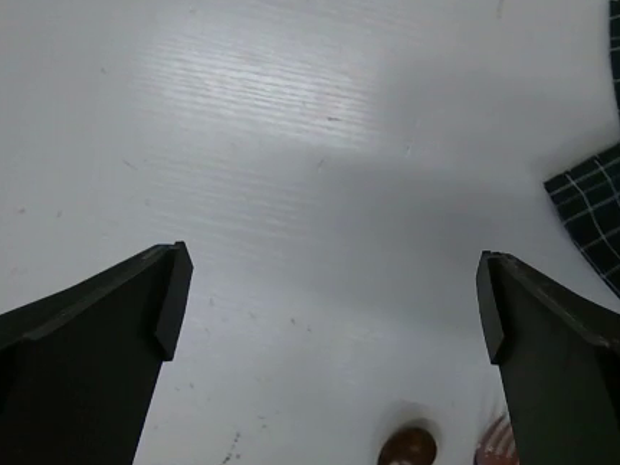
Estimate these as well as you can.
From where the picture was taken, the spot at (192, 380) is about 14.5 inches away.
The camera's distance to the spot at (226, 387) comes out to 14.4 inches.
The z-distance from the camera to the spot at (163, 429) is 14.9 inches.
